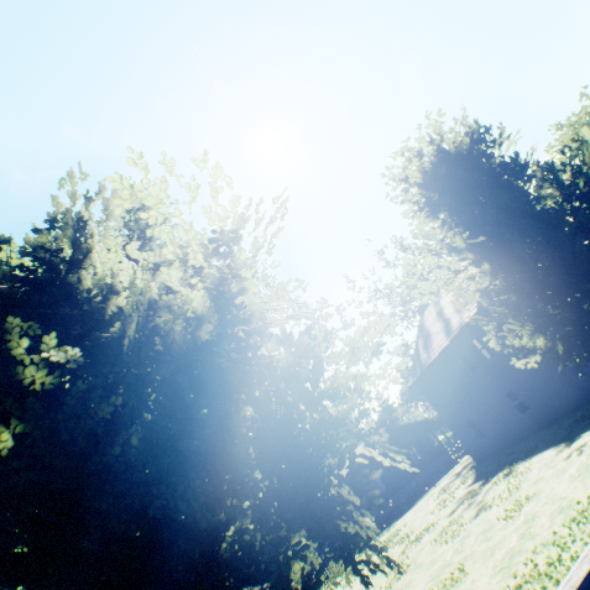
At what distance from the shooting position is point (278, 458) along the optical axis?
106 inches

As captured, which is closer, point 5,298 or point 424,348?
point 5,298

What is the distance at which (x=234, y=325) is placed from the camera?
9.88ft

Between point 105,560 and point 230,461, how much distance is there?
0.91 m

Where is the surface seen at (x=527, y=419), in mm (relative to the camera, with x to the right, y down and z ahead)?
(14009, 7441, 23316)

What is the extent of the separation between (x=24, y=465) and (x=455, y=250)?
6.54 metres

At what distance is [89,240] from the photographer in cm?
388

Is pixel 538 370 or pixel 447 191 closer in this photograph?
pixel 447 191

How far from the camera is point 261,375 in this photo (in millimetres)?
3491

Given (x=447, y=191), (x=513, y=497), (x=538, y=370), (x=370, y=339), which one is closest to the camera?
(x=370, y=339)

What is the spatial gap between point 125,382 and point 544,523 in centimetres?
1145

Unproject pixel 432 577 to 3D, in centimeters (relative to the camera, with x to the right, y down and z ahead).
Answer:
(450, 907, 1324)

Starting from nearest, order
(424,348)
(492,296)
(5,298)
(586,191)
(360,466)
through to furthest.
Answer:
(5,298), (586,191), (492,296), (424,348), (360,466)

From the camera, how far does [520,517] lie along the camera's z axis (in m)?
12.0

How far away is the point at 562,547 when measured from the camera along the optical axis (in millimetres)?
8388

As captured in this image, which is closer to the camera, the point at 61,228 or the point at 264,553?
the point at 264,553

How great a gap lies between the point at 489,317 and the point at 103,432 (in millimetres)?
5538

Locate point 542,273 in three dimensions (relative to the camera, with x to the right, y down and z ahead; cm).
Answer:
(414, -36, 627)

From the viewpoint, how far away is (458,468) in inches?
1300

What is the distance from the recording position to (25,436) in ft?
10.7

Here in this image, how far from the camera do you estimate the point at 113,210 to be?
5.00m

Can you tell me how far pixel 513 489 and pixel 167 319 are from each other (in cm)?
1695

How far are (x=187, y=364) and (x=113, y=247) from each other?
1664 millimetres
